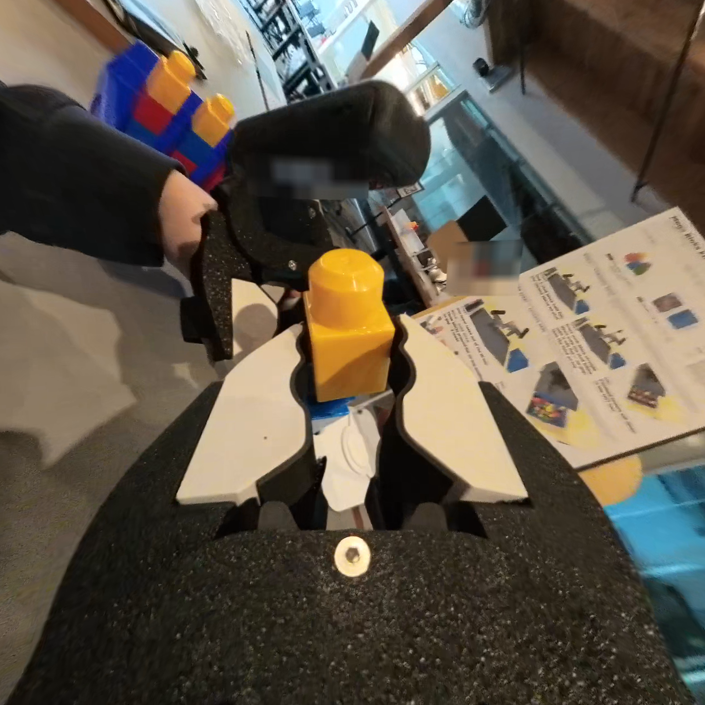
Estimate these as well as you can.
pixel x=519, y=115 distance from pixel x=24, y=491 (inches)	229.9
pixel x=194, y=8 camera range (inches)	31.3
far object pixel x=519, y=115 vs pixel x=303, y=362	pixel x=519, y=115
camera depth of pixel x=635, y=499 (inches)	114.8
